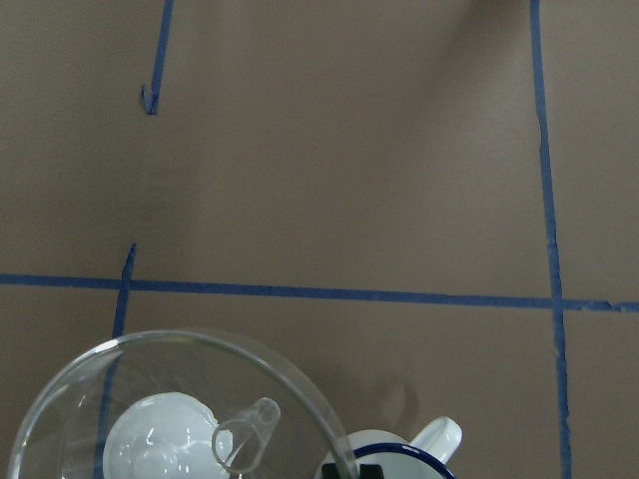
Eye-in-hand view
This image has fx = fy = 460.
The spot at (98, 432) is 0.153 m above the table.
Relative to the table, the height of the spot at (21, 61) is 0.000 m.
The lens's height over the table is 0.430 m.
